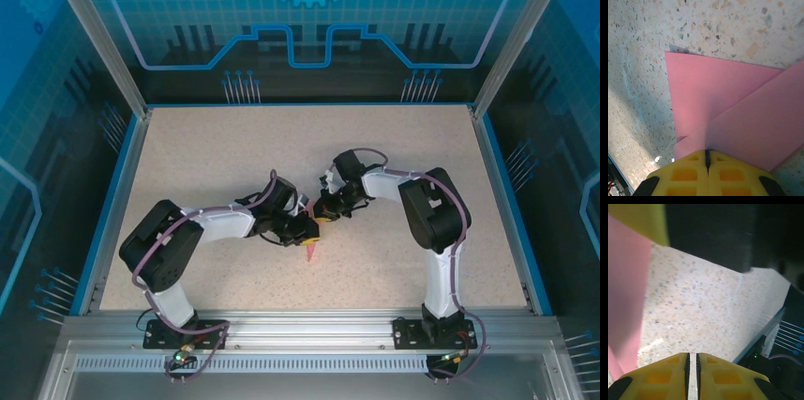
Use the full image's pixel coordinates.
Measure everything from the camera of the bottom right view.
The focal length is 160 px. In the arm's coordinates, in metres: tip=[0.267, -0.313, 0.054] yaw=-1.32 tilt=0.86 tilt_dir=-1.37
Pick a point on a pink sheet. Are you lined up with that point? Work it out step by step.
Pink sheet: pixel (613, 285)
Where the gripper would land if lowered straight down: (647, 327)
Gap right in the picture ≈ -0.016 m
Gap up in the picture ≈ 0.039 m
Picture right, in the arm's axes = (cos(yaw), sin(yaw)) = (cos(-1.32), sin(-1.32)) = (0.248, -0.969)
Picture up, in the arm's axes = (-sin(yaw), cos(yaw)) = (0.969, 0.248)
Move = gap right * picture right + gap up * picture up = -0.016 * (0.248, -0.969) + 0.039 * (0.969, 0.248) = (0.034, 0.025) m
Goal = tip + move = (0.267, -0.313) + (0.034, 0.025) = (0.301, -0.288) m
Distance to move = sqrt(0.034^2 + 0.025^2) = 0.042 m
Lined up (within 0.02 m)? 0.042 >= 0.02, so no
